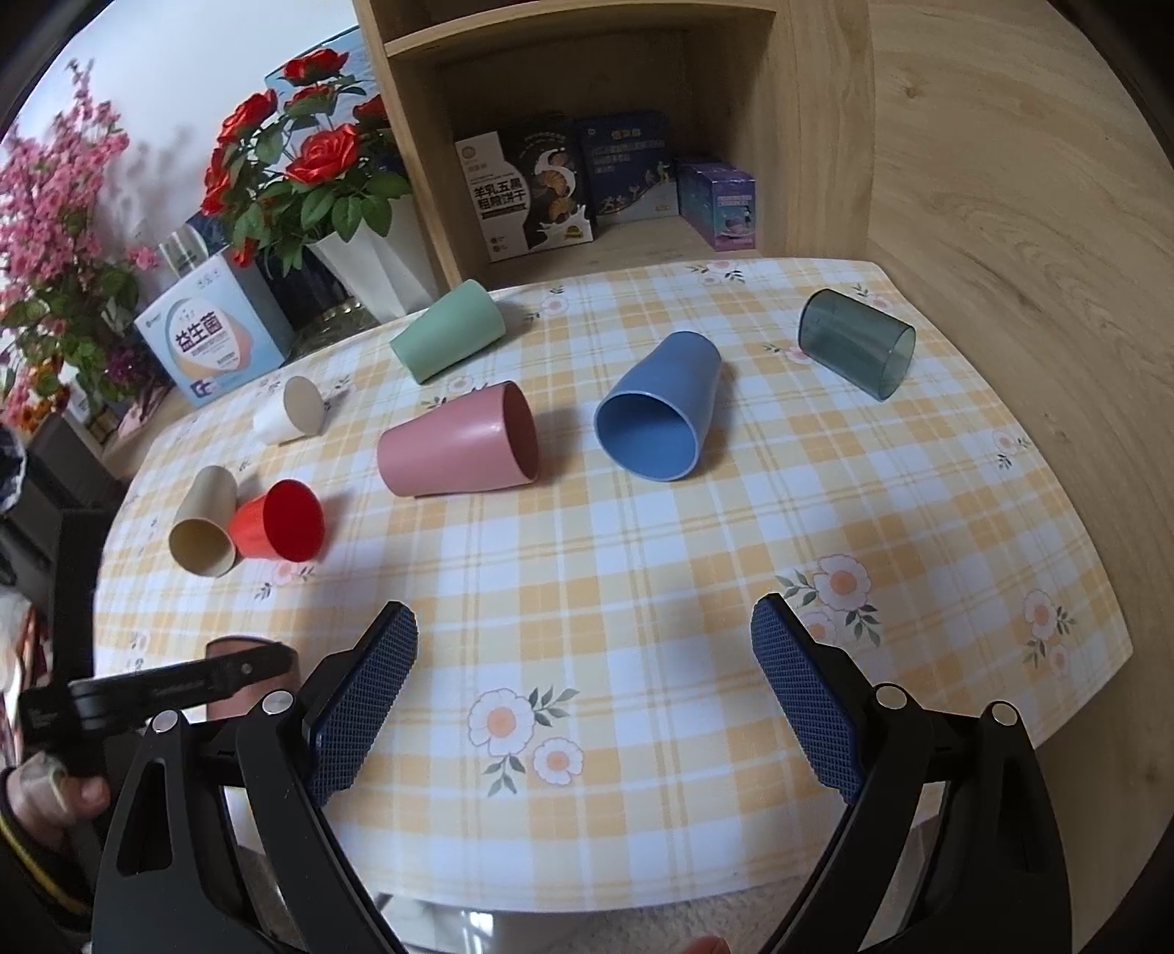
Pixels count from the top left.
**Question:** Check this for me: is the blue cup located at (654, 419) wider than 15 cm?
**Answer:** no

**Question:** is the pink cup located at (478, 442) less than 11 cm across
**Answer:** yes

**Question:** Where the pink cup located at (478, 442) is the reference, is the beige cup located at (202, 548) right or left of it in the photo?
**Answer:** left

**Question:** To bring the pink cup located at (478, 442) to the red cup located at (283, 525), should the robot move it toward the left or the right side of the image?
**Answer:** left

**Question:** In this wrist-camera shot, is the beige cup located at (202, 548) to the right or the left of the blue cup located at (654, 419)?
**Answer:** left

